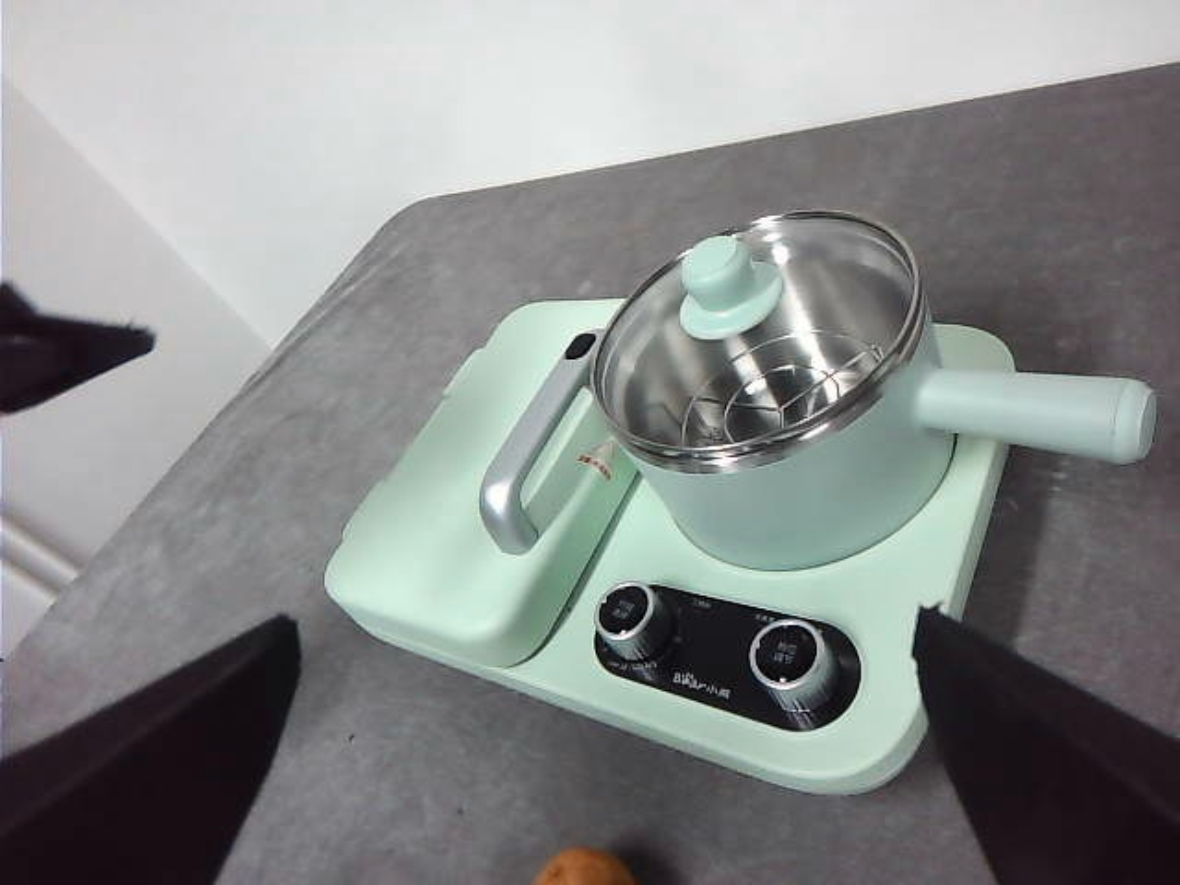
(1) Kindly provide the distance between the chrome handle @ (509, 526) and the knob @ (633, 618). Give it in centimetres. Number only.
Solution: 8
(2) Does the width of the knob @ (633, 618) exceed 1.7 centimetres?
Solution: yes
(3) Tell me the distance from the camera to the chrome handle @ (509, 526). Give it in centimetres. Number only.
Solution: 43
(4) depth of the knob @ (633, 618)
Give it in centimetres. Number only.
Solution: 39
